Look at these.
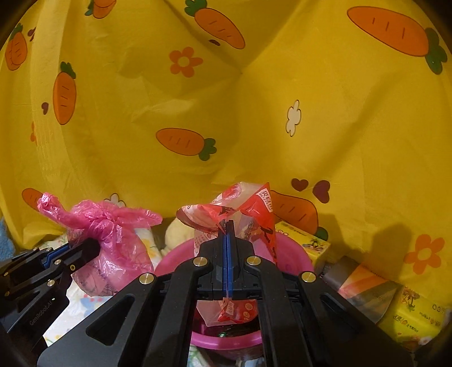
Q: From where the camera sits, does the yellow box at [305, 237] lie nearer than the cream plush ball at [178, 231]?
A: Yes
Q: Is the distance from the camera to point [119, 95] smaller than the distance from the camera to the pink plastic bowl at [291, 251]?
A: No
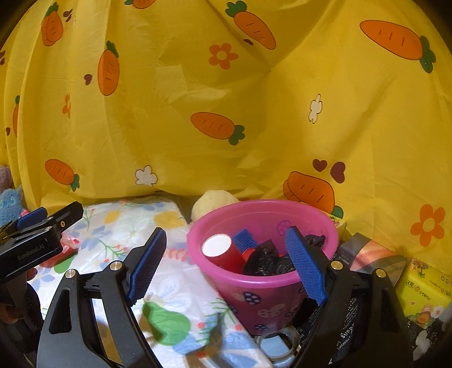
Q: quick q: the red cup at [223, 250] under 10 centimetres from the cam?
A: No
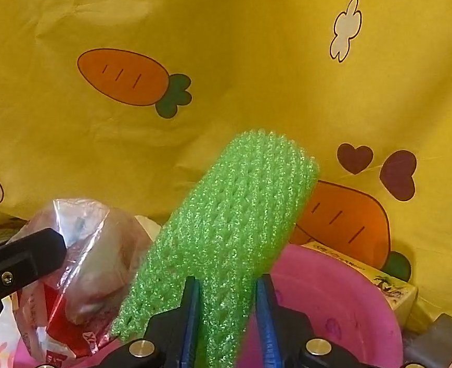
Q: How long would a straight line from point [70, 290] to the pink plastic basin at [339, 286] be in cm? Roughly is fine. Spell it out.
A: Eighteen centimetres
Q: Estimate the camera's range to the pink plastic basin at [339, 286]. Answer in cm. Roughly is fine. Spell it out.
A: Twenty-two centimetres
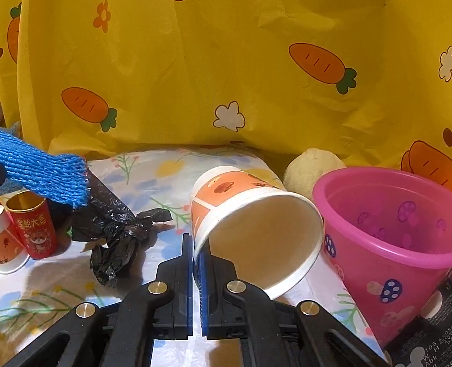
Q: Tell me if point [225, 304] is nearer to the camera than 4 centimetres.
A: No
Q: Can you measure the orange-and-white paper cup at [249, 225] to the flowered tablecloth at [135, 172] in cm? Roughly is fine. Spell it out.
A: Thirty-nine centimetres
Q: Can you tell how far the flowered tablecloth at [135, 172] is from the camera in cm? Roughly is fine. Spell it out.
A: Forty-seven centimetres
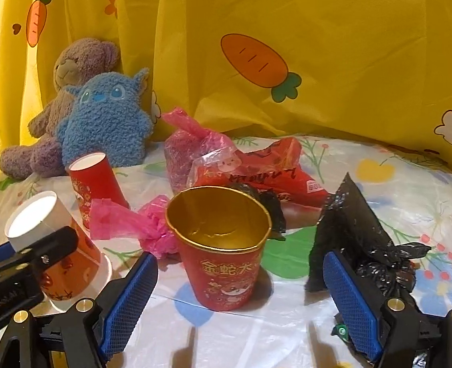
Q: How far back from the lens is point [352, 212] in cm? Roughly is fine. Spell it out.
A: Seventeen centimetres
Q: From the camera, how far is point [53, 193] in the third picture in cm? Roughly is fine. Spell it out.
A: Thirty-nine centimetres
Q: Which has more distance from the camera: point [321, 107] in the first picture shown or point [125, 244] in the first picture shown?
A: Point [321, 107] in the first picture shown
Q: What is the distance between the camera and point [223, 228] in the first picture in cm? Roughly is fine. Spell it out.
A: Twelve centimetres
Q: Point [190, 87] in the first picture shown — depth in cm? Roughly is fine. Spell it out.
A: Forty centimetres
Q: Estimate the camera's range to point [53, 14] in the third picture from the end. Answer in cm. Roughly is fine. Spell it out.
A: Thirty-seven centimetres
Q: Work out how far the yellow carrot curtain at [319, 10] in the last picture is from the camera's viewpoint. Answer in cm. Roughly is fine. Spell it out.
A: Twenty-nine centimetres
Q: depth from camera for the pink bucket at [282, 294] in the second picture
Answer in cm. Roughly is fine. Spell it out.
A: Eighteen centimetres
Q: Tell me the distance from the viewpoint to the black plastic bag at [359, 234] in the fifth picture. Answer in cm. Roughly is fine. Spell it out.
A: Seventeen centimetres
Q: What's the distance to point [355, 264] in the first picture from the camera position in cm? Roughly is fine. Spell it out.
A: Twenty-five centimetres
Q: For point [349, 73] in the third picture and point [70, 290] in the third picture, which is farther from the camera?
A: Point [349, 73] in the third picture
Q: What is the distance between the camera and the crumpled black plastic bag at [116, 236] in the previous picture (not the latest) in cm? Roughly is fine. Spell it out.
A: Twenty-five centimetres
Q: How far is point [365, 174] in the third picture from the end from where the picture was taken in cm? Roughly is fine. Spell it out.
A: Thirty-one centimetres
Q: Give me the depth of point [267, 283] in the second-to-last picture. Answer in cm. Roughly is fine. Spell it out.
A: Fifteen centimetres
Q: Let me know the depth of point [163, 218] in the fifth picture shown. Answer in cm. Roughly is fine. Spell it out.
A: Twenty-two centimetres
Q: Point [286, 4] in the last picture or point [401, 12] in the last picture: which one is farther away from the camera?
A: Point [286, 4] in the last picture
